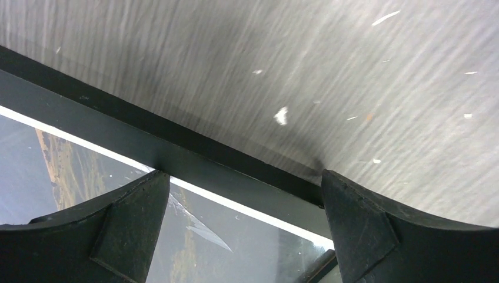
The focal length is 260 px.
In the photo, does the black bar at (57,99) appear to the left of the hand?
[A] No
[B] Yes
B

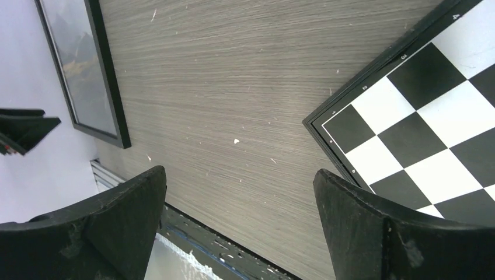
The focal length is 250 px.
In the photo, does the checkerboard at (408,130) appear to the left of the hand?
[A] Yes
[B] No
B

